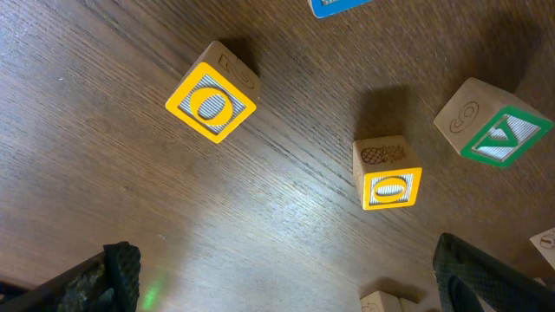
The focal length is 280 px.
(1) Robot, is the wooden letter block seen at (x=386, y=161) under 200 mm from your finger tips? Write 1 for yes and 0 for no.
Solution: 1
